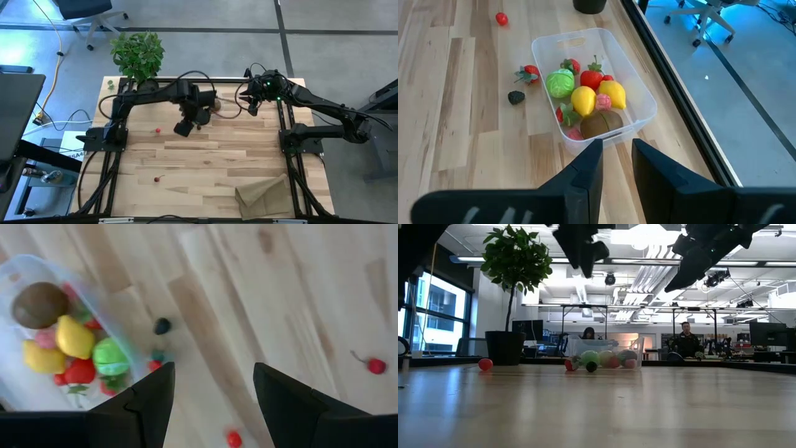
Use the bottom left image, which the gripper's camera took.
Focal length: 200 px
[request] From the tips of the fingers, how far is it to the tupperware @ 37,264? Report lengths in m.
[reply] The gap between the jaw tips and the tupperware @ 37,264 is about 0.313 m.
